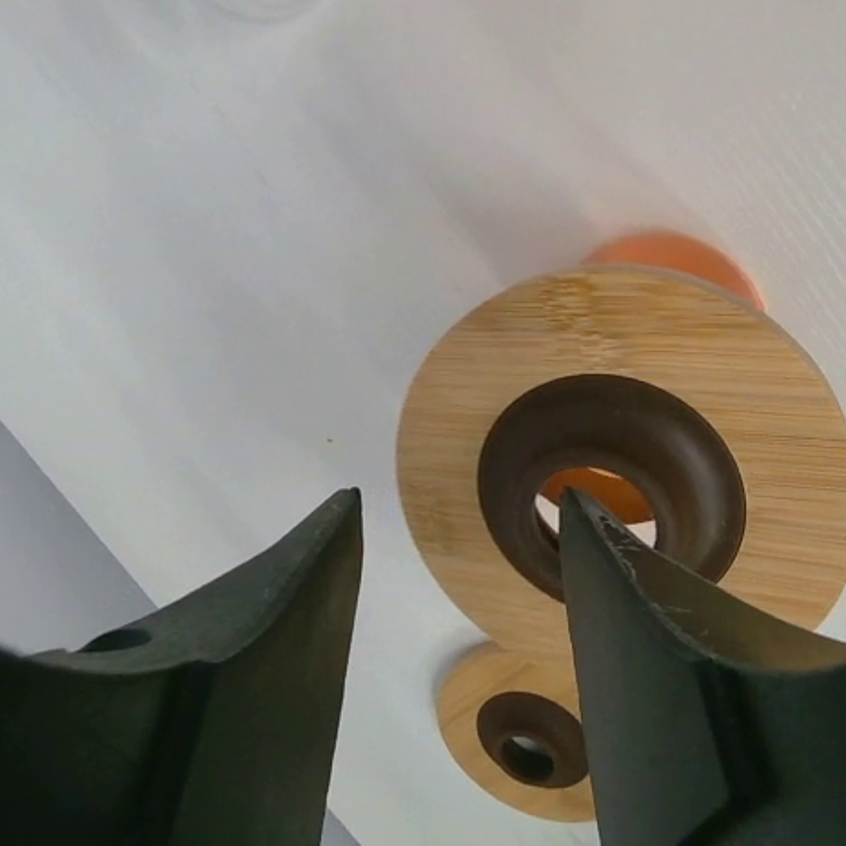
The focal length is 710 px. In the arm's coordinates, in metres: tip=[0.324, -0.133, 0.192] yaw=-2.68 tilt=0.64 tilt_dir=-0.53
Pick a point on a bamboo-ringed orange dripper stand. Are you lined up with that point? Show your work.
Bamboo-ringed orange dripper stand: at (630, 456)
Going straight down, the gripper lands at: (517, 438)
Gap right in the image ≈ 0.030 m
Gap up in the image ≈ 0.001 m
Image right, in the arm's axes = (cos(yaw), sin(yaw)) = (cos(-2.68), sin(-2.68)) = (-0.895, -0.445)
Image up, in the arm's axes = (-sin(yaw), cos(yaw)) = (0.445, -0.895)
Move = gap right × image right + gap up × image up = 0.030 × (-0.895, -0.445) + 0.001 × (0.445, -0.895) = (-0.026, -0.014) m
Target = tip + move = (0.324, -0.133) + (-0.026, -0.014) = (0.298, -0.147) m
Length of the move = √((-0.026)² + (-0.014)²) = 0.030 m
Lined up (within 0.02 m)? 0.030 ≥ 0.02, so no
